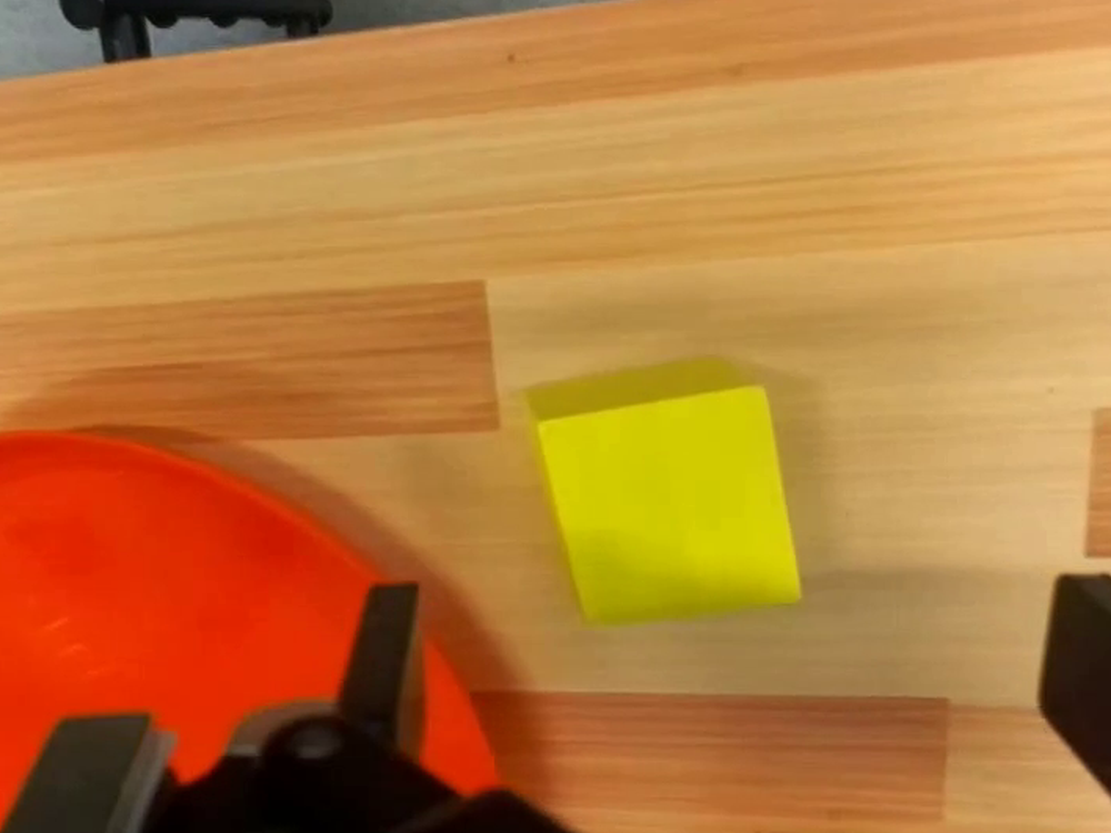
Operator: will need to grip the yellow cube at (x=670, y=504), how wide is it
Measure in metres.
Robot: 0.040 m
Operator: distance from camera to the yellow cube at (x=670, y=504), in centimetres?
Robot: 19.9 cm
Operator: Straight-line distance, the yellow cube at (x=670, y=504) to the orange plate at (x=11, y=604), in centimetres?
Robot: 16.5 cm
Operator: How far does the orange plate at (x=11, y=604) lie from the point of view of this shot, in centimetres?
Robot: 27.0 cm
